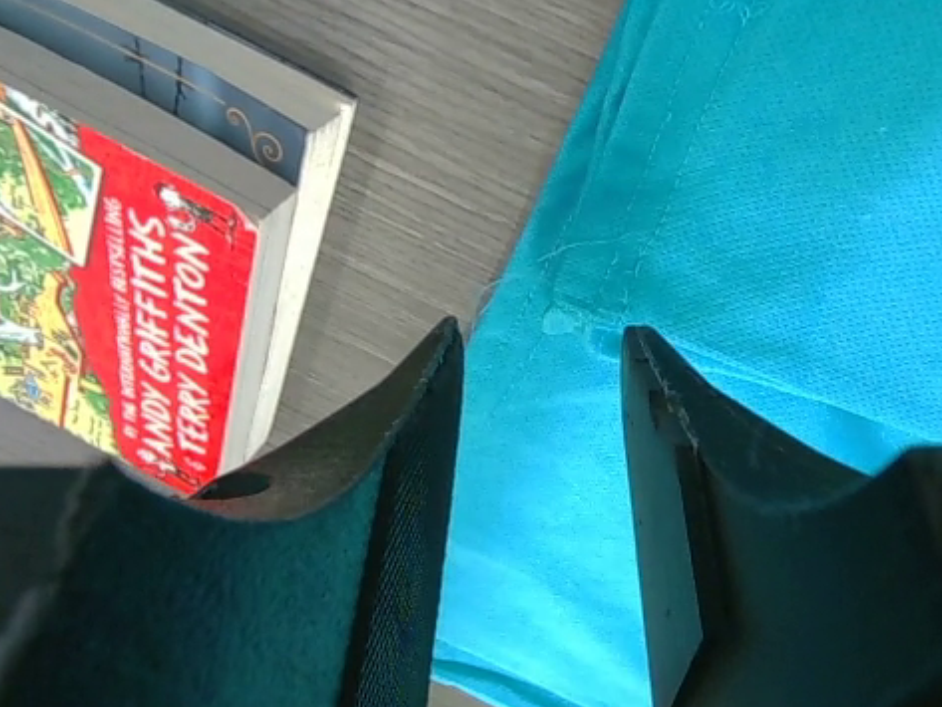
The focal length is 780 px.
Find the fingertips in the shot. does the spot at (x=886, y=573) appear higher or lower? lower
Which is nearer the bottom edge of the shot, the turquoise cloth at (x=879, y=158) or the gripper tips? the gripper tips
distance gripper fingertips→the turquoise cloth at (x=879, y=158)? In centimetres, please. 7.9 cm
